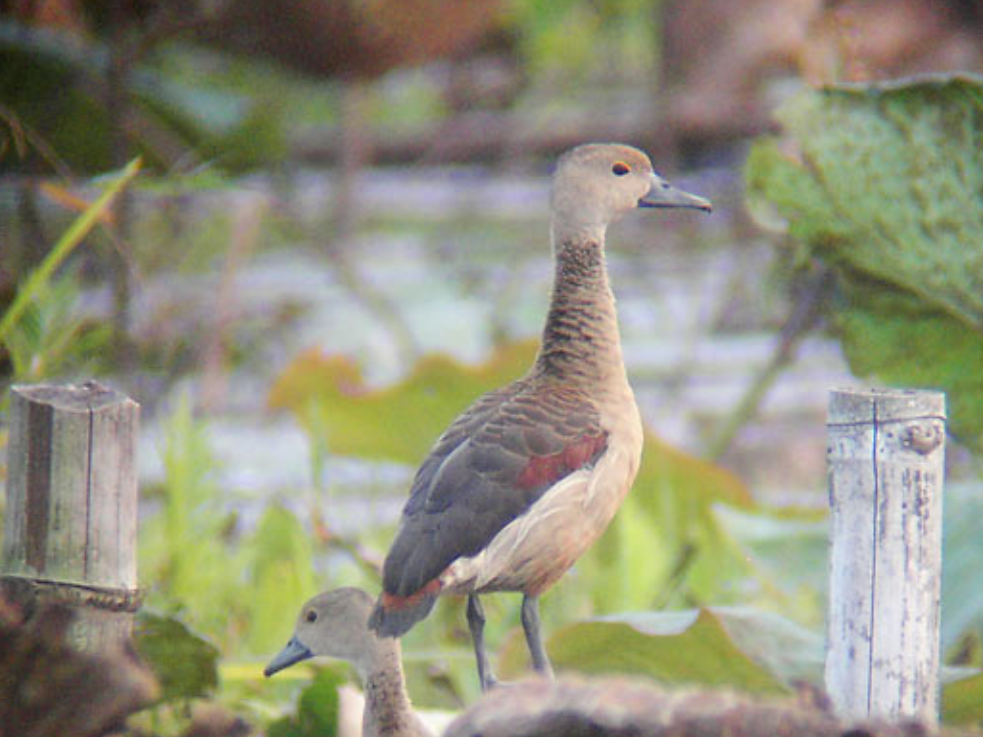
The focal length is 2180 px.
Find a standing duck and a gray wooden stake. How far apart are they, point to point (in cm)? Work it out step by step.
Standing duck: at (536, 432), depth ~ 128.6 cm
Gray wooden stake: at (884, 551), depth ~ 120.6 cm
Offset in the image plane ~ 20.8 cm
Depth offset = 128.6 - 120.6 = 8.0 cm
Distance = sqrt(offset in the image plane**2 + depth offset**2) = sqrt(20.8**2 + 8.0**2) = 22.3 cm
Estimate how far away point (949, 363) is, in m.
1.765
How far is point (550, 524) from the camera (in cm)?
128.7
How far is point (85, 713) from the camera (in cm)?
105.6
